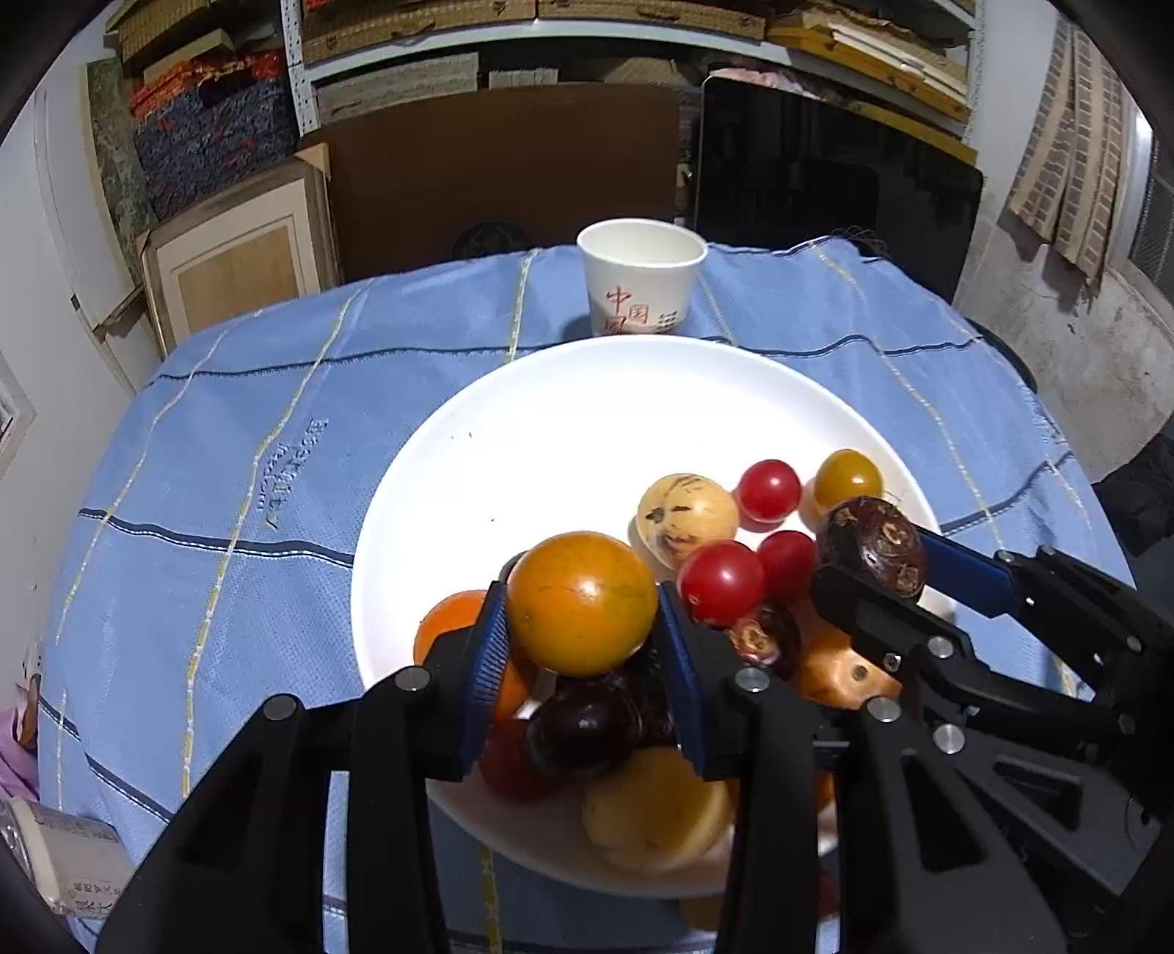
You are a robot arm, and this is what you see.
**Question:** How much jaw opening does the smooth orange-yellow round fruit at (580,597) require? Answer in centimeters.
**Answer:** About 4 centimeters

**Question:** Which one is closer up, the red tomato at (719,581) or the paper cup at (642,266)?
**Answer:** The red tomato

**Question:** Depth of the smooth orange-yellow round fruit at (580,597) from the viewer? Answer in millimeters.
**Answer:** About 98 millimeters

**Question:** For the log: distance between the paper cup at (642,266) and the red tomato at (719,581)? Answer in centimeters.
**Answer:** About 16 centimeters

